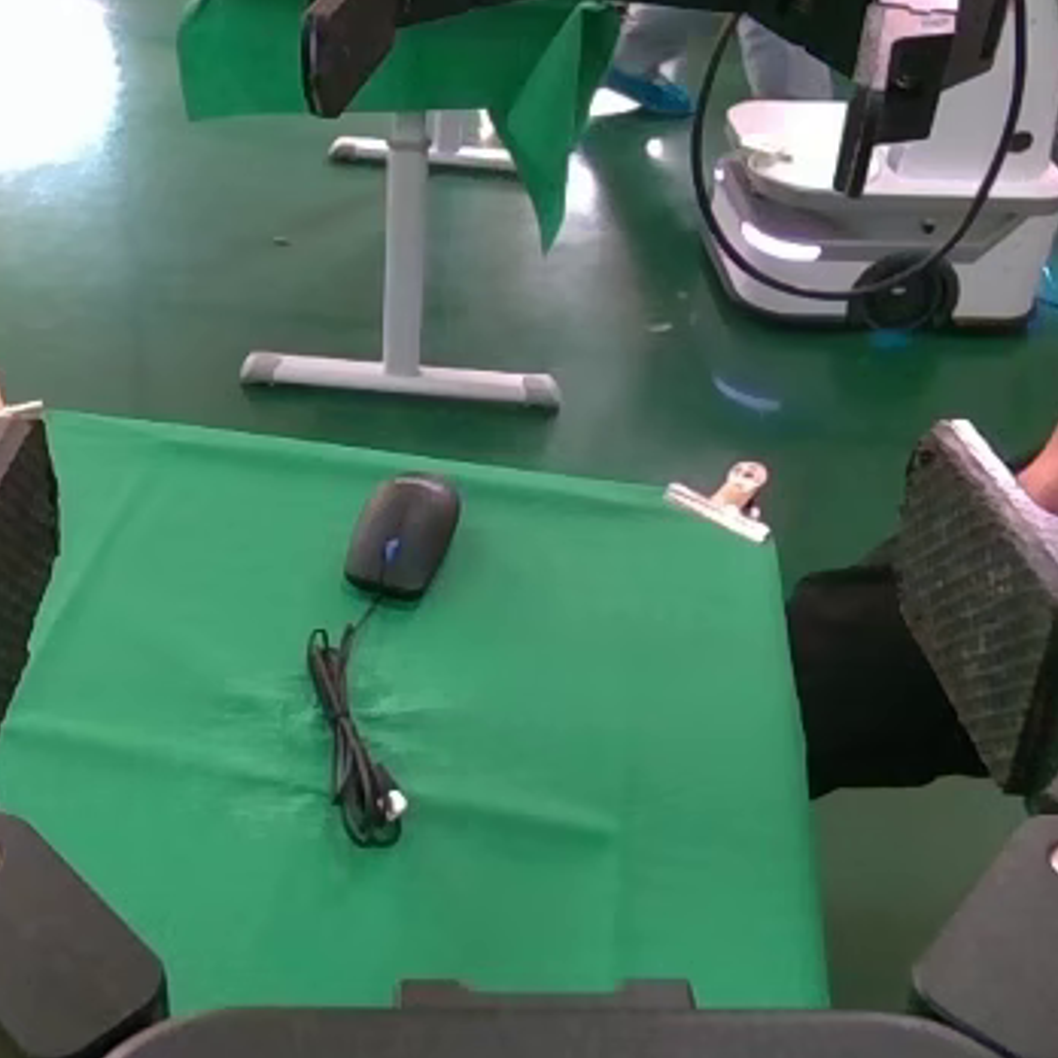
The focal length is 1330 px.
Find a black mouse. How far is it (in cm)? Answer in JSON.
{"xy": [405, 533], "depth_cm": 82.5}
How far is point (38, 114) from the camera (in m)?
3.415
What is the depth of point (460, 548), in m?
0.851
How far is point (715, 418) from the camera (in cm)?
234.9
